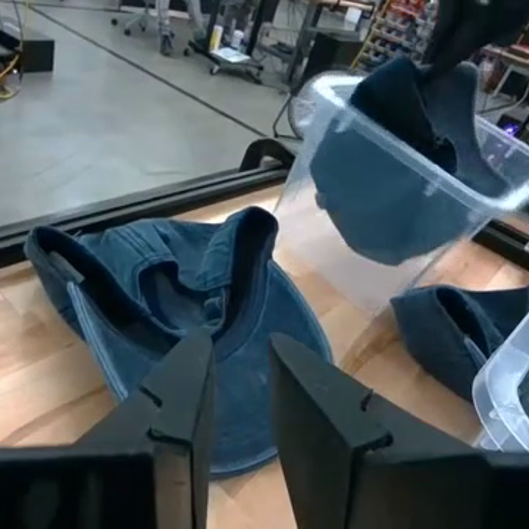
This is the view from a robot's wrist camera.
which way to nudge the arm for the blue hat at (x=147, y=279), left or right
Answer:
left
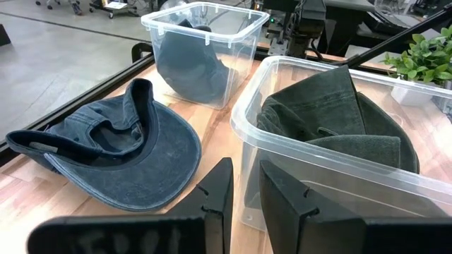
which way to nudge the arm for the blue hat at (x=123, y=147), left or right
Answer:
left
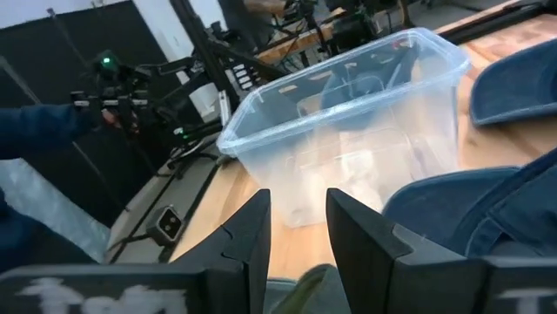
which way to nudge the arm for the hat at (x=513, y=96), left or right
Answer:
right
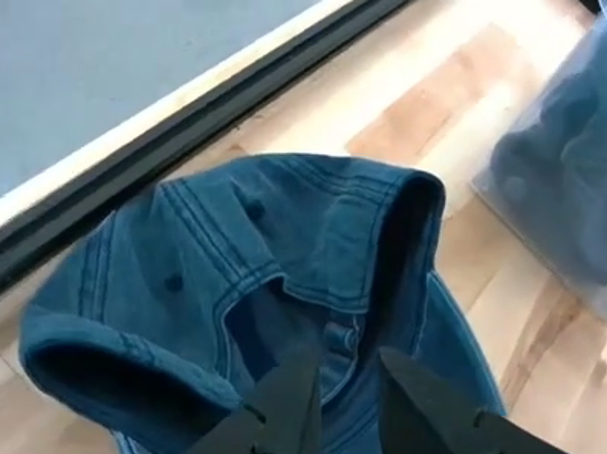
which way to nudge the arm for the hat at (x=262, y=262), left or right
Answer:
left
